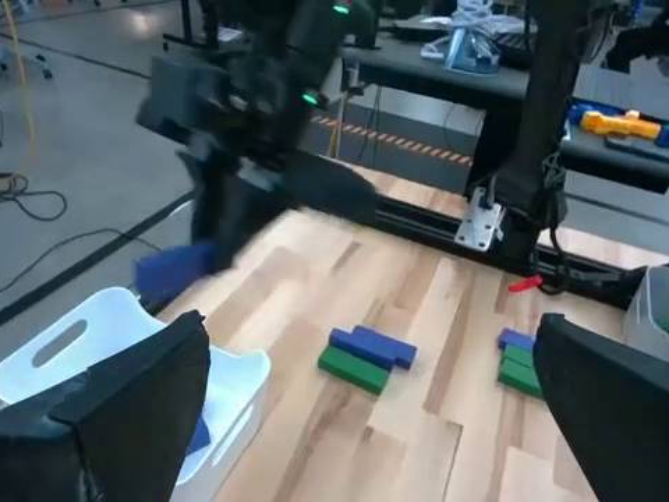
Find the distance between pixel (495, 412) and the camera. Report lengths in cm. Return JSON.
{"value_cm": 46.1}
Looking at this photo, is pixel (293, 39) or pixel (223, 481) farther from where the picture was taken? Return JSON.
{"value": "pixel (223, 481)"}
What's the range from the camera to pixel (509, 163), in cm? Return JSON.
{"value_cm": 56.8}
Measured from the camera, is pixel (212, 179) farther than pixel (399, 396)? Return JSON.
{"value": false}
What's the depth to pixel (18, 211), in cm? Return JSON.
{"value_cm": 209.6}
Roughly how far is pixel (18, 211) from pixel (509, 163) in the actual scene, in cm? Return JSON.
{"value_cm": 228.6}
Taking depth into account, what's the distance between pixel (399, 396) and pixel (495, 412), in cm? Return JSON.
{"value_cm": 10.0}
